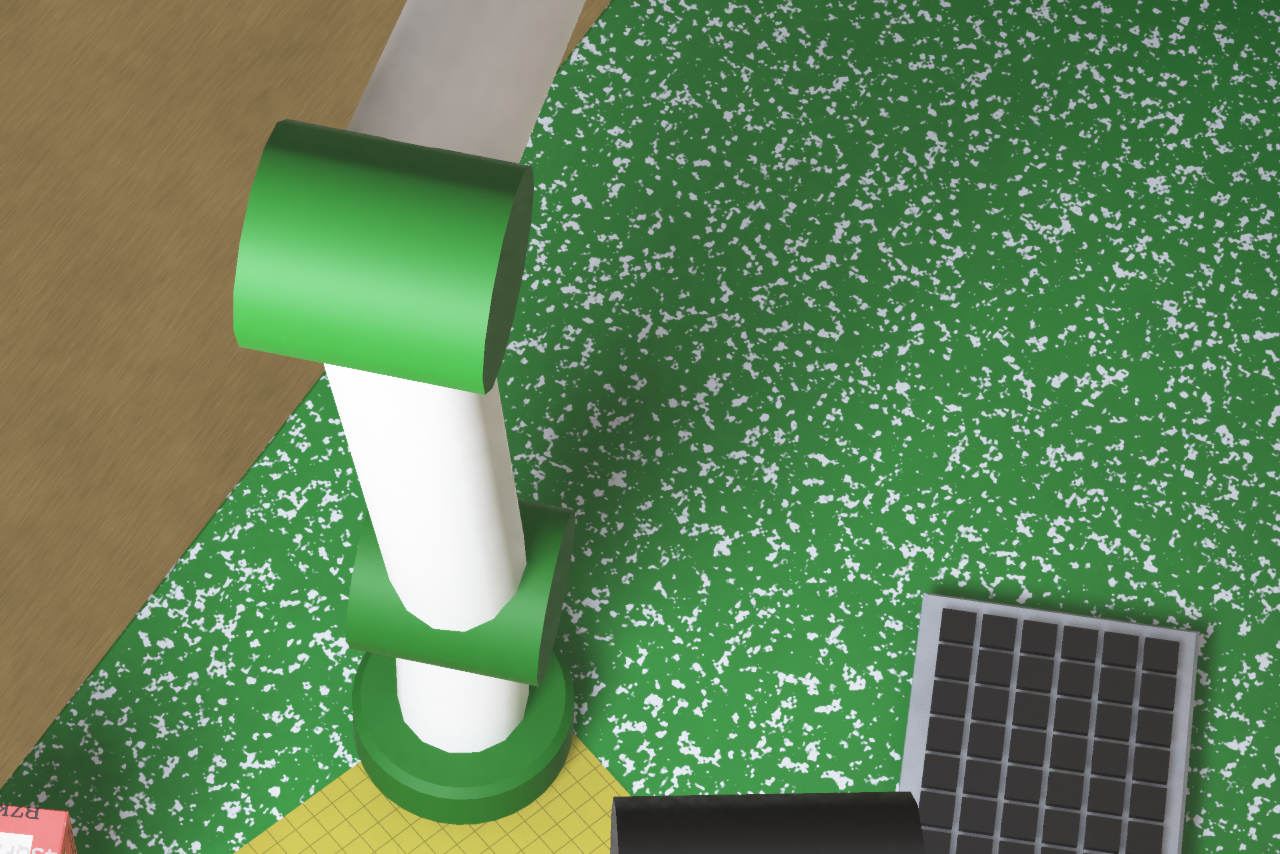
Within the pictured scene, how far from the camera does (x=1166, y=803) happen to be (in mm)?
1845

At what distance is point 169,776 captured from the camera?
185.1 centimetres

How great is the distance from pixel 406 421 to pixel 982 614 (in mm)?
540

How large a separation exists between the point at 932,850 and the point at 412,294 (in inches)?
24.05

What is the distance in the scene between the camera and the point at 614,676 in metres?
1.88

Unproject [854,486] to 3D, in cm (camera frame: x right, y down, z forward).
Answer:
(10.3, 2.9, 194.0)

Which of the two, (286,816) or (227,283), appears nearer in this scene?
(286,816)

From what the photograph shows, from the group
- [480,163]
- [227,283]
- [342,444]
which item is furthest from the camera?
[227,283]

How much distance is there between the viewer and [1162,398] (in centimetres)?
197.1

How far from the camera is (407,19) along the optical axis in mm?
1407

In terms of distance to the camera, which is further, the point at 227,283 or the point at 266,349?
the point at 227,283

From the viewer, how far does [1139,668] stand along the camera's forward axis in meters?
1.88

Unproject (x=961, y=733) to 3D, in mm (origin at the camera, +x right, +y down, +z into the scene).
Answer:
(147, 141, 1856)

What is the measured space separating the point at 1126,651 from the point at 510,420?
0.32 metres

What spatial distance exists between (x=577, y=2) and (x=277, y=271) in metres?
0.20

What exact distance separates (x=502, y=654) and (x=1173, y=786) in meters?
0.34

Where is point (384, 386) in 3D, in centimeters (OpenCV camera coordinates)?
(-8.7, -1.4, 137.9)

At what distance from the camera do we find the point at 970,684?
187.3 centimetres

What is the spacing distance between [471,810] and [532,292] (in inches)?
11.44

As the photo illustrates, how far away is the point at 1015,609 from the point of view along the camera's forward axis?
6.212 ft

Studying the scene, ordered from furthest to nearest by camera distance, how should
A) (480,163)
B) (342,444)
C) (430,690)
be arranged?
(342,444) → (430,690) → (480,163)

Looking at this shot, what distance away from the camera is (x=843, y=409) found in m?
1.96

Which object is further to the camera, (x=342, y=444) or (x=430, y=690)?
(x=342, y=444)
